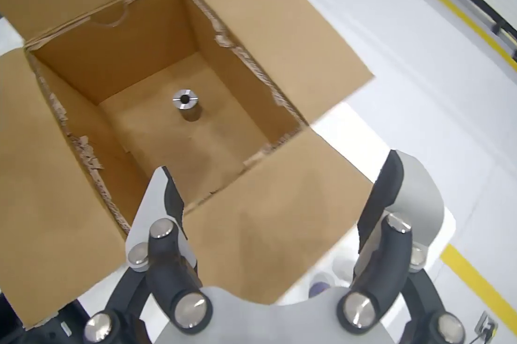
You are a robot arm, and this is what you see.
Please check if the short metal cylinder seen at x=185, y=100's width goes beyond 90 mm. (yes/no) No.
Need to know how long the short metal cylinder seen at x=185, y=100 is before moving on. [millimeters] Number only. 60
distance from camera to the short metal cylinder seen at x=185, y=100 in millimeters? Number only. 402
